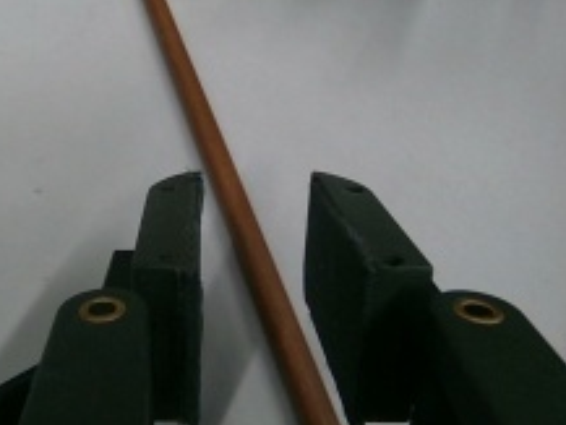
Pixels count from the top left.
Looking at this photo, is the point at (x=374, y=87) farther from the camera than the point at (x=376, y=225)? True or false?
True.

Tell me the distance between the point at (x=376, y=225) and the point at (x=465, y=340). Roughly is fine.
I'd say 1 inch.

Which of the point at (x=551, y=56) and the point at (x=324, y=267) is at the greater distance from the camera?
The point at (x=551, y=56) is more distant.

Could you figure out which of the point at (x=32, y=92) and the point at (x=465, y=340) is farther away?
Probably the point at (x=32, y=92).

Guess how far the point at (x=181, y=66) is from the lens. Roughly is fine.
6 inches.

